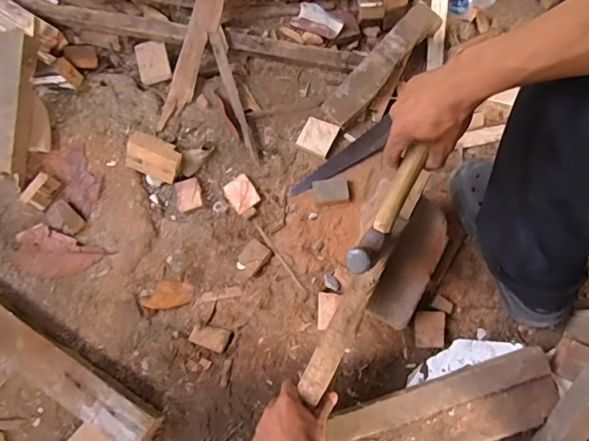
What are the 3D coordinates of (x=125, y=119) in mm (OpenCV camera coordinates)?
(-302, -182, 872)

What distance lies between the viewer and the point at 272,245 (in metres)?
0.79

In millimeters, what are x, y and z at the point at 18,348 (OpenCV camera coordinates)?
(-408, 190, 727)

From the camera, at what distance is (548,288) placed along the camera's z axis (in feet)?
1.99

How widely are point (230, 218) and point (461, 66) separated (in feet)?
1.61

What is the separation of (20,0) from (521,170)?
2.997ft

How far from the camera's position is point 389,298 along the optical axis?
65.5 cm

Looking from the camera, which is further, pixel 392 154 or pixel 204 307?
pixel 204 307

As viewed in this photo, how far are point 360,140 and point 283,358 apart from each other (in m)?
0.38

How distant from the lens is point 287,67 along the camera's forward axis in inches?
34.09

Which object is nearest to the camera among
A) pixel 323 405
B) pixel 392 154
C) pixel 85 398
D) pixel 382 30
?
pixel 392 154

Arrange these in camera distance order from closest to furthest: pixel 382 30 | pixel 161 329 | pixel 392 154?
1. pixel 392 154
2. pixel 161 329
3. pixel 382 30

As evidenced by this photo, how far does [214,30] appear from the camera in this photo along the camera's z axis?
839 millimetres

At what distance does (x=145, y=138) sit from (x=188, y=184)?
10.0cm

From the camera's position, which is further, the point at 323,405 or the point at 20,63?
the point at 20,63

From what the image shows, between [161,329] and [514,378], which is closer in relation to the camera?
[514,378]

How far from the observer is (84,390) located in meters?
0.71

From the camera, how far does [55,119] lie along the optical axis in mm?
882

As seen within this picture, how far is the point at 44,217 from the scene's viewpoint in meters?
0.82

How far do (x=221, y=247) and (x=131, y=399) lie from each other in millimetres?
267

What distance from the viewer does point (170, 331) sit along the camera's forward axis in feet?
2.54

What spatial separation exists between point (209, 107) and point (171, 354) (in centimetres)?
42.4

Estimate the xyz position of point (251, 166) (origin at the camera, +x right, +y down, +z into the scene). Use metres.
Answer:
(-0.074, -0.094, 0.830)
